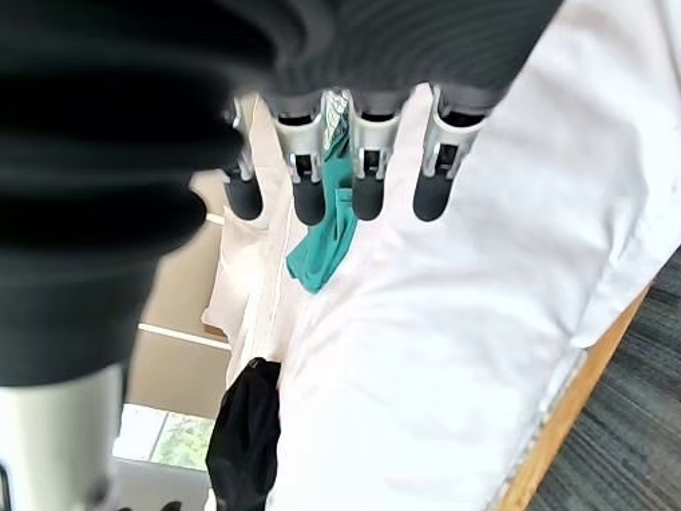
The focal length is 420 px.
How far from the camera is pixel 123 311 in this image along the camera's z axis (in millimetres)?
69

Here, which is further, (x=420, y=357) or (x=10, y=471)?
(x=420, y=357)

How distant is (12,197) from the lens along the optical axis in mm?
52

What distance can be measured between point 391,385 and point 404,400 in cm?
1.8

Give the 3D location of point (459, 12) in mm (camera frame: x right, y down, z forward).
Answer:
(19, -38, 70)

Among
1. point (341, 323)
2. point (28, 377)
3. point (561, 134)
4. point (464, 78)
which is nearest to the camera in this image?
point (28, 377)

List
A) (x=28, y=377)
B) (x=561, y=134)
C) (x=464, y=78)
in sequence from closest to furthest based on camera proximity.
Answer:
1. (x=28, y=377)
2. (x=464, y=78)
3. (x=561, y=134)

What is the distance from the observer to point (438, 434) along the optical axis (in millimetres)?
388

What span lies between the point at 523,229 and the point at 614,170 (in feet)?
0.24

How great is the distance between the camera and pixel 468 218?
352 mm

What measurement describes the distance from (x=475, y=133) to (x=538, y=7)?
0.186 feet

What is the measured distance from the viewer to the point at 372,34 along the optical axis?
0.07m

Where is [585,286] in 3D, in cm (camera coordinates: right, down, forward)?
(20.5, 2.7, 36.3)

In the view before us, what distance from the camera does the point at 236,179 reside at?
162 mm

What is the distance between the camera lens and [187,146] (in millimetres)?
63

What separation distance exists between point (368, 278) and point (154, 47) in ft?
1.14

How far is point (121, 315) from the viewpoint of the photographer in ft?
0.23

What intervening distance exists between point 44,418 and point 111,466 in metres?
0.03

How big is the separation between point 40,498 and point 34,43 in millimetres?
74

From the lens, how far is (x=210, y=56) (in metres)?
0.06

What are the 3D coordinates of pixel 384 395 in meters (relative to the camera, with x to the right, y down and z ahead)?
(0.042, 0.133, 0.393)

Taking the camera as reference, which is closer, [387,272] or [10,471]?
[10,471]
